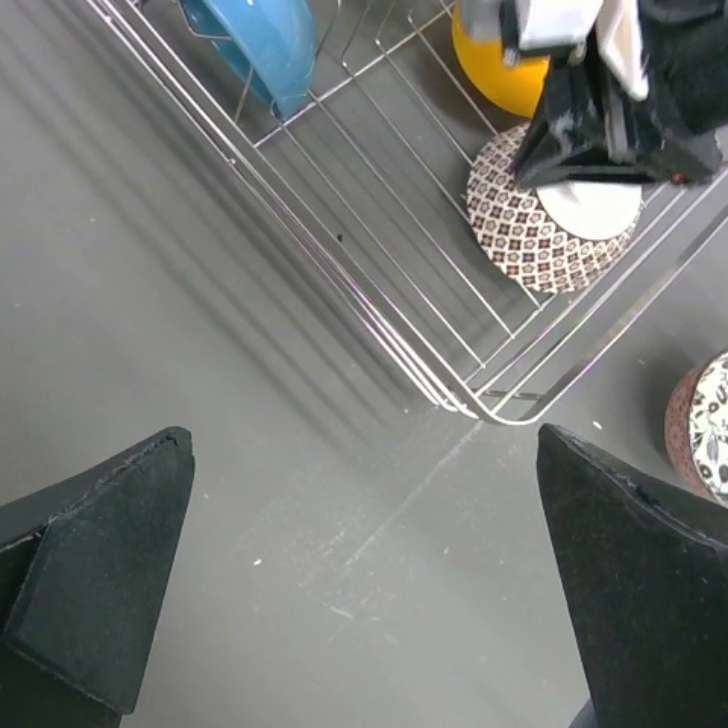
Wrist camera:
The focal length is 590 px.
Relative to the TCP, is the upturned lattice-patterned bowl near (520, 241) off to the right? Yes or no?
yes
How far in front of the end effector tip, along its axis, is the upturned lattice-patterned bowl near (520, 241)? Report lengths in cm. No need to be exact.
Approximately 21 cm.
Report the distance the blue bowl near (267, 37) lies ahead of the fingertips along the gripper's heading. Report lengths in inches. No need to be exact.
9 in more.
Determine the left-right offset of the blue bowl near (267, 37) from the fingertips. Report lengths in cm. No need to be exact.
5 cm left to line up with the blue bowl near (267, 37).
